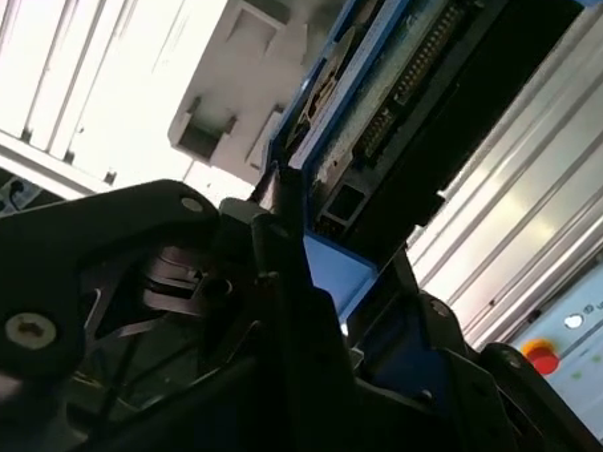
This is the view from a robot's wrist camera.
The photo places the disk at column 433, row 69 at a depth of 113 mm.
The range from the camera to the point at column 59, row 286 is 74 mm.
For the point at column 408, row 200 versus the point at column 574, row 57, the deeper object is the point at column 574, row 57.
